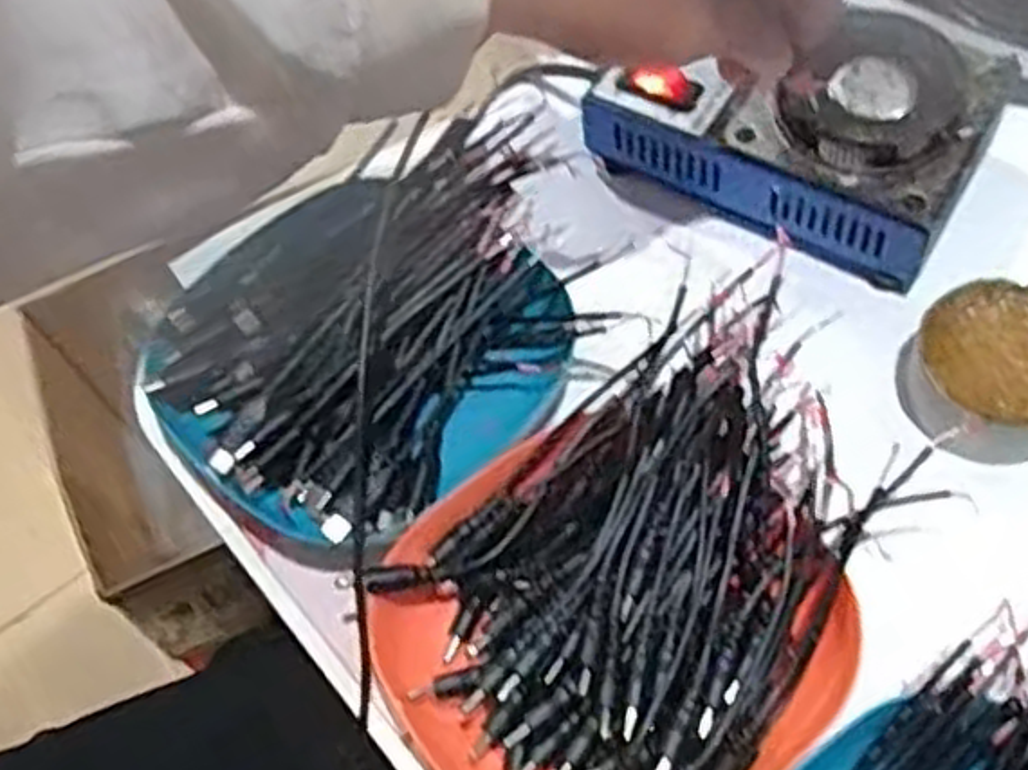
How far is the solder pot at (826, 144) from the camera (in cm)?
45.5
